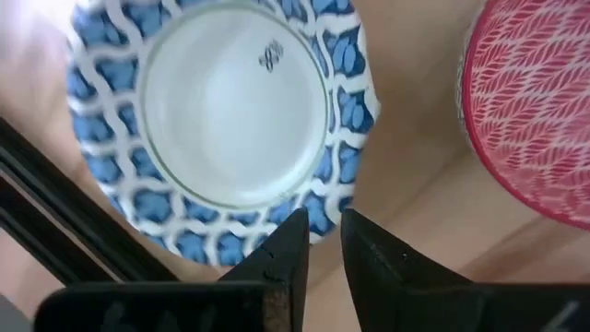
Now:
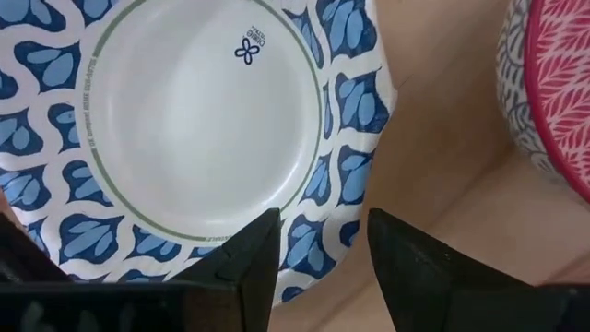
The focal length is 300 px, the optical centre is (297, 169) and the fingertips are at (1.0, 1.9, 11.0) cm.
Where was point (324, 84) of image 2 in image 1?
[329, 90]
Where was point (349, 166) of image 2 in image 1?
[346, 156]
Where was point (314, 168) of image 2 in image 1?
[321, 154]
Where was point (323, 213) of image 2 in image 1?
[327, 190]
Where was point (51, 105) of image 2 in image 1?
[119, 105]
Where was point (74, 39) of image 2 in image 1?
[134, 52]
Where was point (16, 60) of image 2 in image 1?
[95, 71]
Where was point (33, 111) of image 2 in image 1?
[108, 110]
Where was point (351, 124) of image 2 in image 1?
[347, 126]
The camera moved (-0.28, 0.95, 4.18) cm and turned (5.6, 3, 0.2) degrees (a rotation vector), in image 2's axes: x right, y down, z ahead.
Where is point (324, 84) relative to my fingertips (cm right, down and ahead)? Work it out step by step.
Same point in image 1: (329, 90)
Lens distortion: small
With the camera's turn undone = (329, 90) rotated by (-5.6, -3, -0.2) degrees = (312, 121)
Disparity in y = 121 − 84 = 37 px
Pixels from centre = 121 − 169 = -48 px
Depth = (focal length × move down − pixels from centre × move ahead) / disparity = (300 × 0.95 − (-48) × 4.18) / 37 = (285 − (-200.64)) / 37 = 485.64 / 37 = 13.1 cm
Right of the camera = (x − centre x) × depth / focal length = (324 − 297) × 13.1 / 300 = 1.2 cm
Down from the camera = (y − centre y) × depth / focal length = (84 − 169) × 13.1 / 300 = -3.7 cm
Offset = (right, down, depth) − fingertips = (1.2, -3.7, 13.1) − (1.0, 1.9, 11.0) = (0.2, -5.6, 2.1) cm
Between the fingers? no
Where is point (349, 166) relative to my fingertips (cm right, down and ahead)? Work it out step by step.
Same point in image 1: (346, 156)
Lens distortion: small
With the camera's turn undone = (346, 156) rotated by (-5.6, -3, -0.2) degrees = (330, 185)
Disparity in x = 330 − 349 = -19 px
Pixels from centre = 330 − 297 = 33 px
Depth = (focal length × move right − pixels from centre × move ahead) / disparity = (300 × (-0.28) − 33 × 4.18) / (-19) = (-84 − 137.94) / (-19) = -221.94 / (-19) = 11.7 cm
Right of the camera = (x − centre x) × depth / focal length = (349 − 297) × 11.7 / 300 = 2.0 cm
Down from the camera = (y − centre y) × depth / focal length = (166 − 169) × 11.7 / 300 = -0.1 cm
Offset = (right, down, depth) − fingertips = (2.0, -0.1, 11.7) − (1.0, 1.9, 11.0) = (1.0, -2.0, 0.7) cm
Between the fingers? maybe
